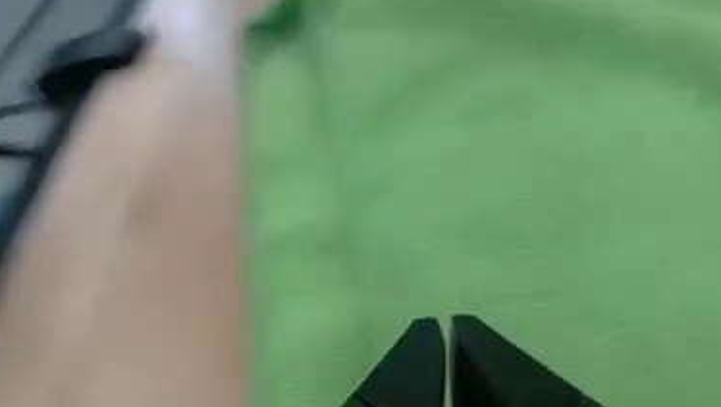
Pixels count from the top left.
- Calculate the distance from point column 376, row 257 to point column 519, row 311. Report lengths in inches.
- 1.8in
- does point column 376, row 257 sit further than 14in away from the lens
Reply YES or NO.
- NO
- Can you tell if point column 700, row 353 is more than 2.4in away from the camera? Reply YES or NO.
- YES
- Not the pixel distance, the real one: how far is point column 700, row 353 from point column 544, row 207? Report lengths in inches.
- 2.2in
- Give me the depth of point column 157, row 220. Report lengths in inches.
- 8.7in
- Calculate the distance from point column 103, row 153 to point column 492, row 382. Report lengths in inches.
- 8.8in
- Can you tell how far point column 492, row 382 is from the camera? Report lengths in inches.
- 3.0in
